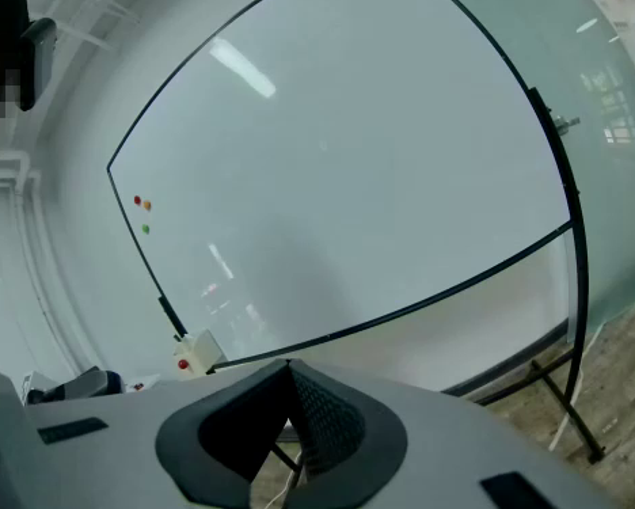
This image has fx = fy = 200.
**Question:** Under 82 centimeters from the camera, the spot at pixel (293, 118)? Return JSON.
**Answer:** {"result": true}

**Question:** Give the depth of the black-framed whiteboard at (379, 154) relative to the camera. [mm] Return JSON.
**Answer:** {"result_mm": 383}

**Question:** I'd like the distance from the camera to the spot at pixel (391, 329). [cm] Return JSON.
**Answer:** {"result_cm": 54.6}

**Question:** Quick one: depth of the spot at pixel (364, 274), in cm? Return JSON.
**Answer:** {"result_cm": 44.7}

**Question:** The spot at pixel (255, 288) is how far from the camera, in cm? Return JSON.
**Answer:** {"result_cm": 51.0}

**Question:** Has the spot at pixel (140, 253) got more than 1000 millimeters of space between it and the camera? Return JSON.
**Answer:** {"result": false}

